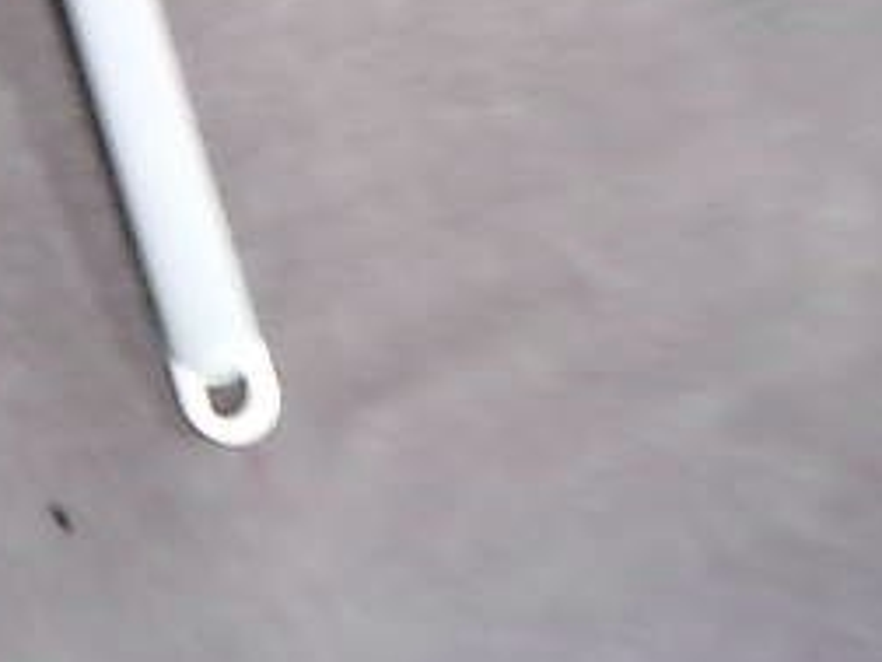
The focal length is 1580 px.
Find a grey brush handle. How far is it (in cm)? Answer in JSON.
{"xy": [215, 352], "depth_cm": 33.6}
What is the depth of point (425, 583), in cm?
34.4
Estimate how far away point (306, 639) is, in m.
0.33
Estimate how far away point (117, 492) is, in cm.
32.8
